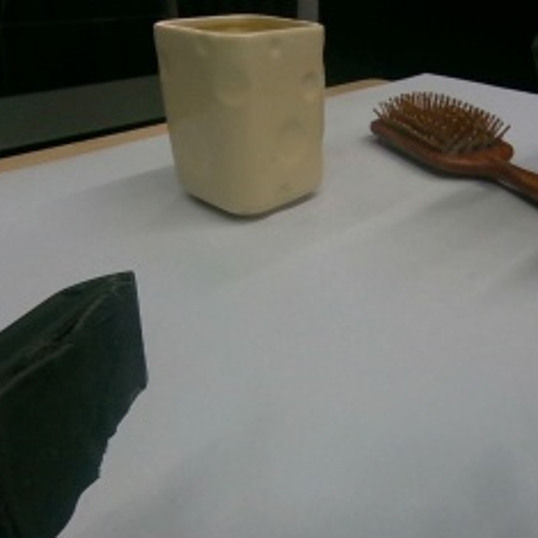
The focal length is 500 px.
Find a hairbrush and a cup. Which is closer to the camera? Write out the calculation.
Hairbrush: at (431, 124), depth ≈ 41.5 cm
Cup: at (241, 62), depth ≈ 26.9 cm
Comparison: 26.9 < 41.5
Closer: cup
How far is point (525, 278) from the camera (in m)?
0.28
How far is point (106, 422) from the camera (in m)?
0.08
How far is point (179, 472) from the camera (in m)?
0.17
